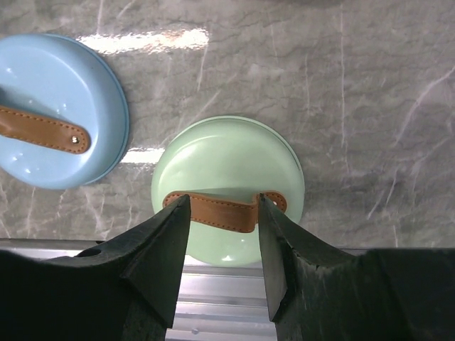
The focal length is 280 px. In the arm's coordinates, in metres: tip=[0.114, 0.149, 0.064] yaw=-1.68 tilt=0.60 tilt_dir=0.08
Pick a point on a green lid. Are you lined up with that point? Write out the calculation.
Green lid: pixel (234, 152)
Going straight down, the gripper lands at: (231, 183)
Offset right in the picture ≈ 0.002 m
Offset up in the picture ≈ 0.020 m
Picture right, in the arm's axes = (cos(yaw), sin(yaw)) = (cos(-1.68), sin(-1.68)) = (-0.109, -0.994)
Picture up, in the arm's axes = (-sin(yaw), cos(yaw)) = (0.994, -0.109)
Move = offset right × picture right + offset up × picture up = 0.002 × (-0.109, -0.994) + 0.020 × (0.994, -0.109) = (0.020, -0.004) m
Target = tip + move = (0.114, 0.149) + (0.020, -0.004) = (0.134, 0.145) m
Length of the move = √(0.020² + (-0.004)²) = 0.02040 m
Lined up (within 0.02 m)? 0.02040 ≥ 0.02, so no
